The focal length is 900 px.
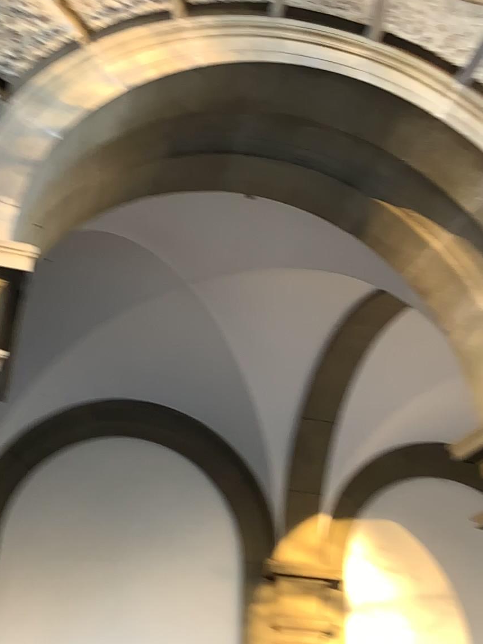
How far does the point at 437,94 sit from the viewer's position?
14.2 feet

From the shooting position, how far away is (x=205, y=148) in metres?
4.66

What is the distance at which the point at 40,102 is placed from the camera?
362 cm

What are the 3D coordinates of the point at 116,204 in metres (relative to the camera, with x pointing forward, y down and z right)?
(4.76, -0.63, -0.67)

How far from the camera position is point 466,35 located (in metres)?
4.42

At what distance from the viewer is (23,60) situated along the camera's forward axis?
3667mm

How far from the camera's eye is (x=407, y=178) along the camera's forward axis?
4672mm

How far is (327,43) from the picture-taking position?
425 cm

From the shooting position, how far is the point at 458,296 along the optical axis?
4.87 m

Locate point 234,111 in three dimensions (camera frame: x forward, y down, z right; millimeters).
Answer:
(4398, -1033, -34)

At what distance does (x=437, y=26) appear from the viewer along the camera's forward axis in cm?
442
